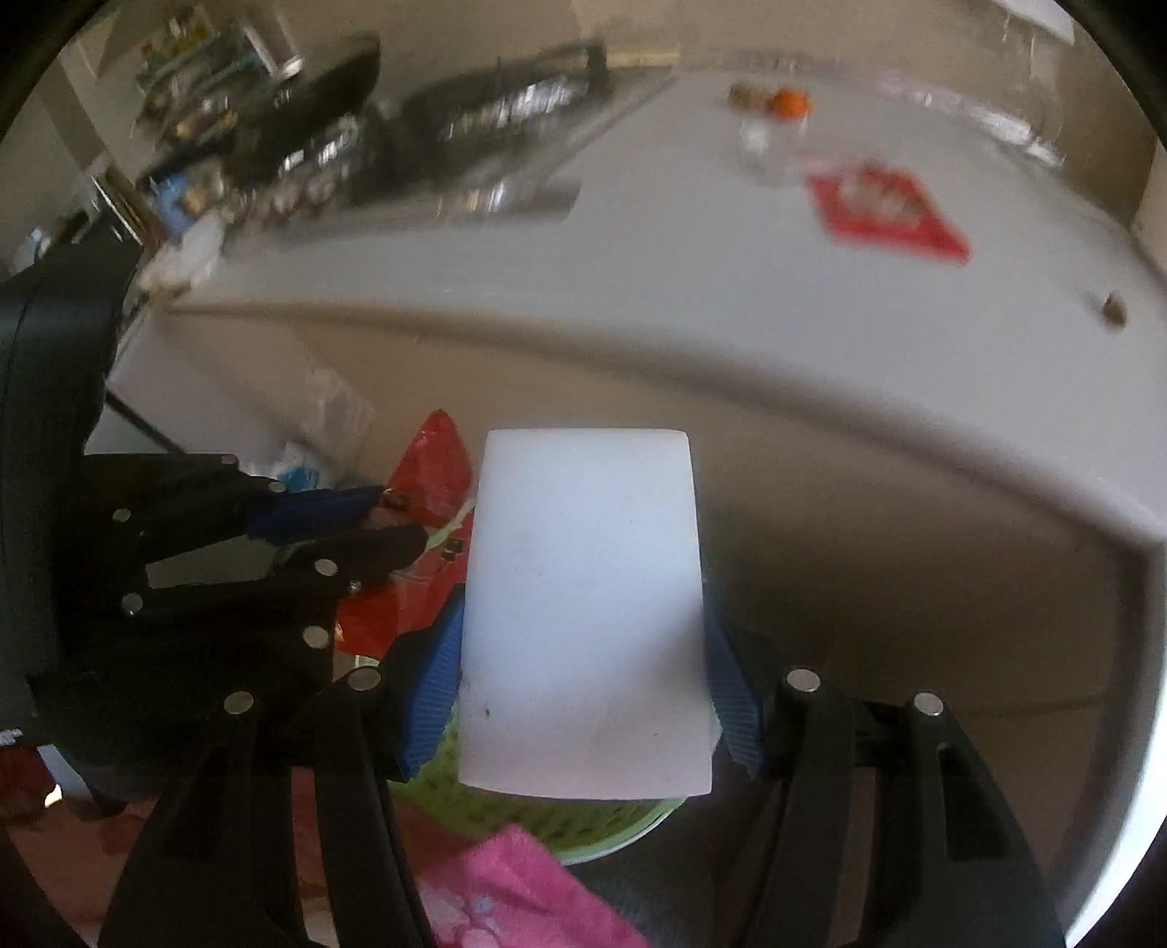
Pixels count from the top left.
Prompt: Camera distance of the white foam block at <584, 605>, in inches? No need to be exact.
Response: 4 inches.

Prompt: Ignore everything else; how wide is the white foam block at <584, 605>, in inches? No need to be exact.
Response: 2 inches.

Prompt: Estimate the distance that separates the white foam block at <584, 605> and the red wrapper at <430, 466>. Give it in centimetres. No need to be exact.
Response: 9 centimetres.

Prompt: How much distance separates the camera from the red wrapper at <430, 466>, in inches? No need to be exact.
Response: 7 inches.

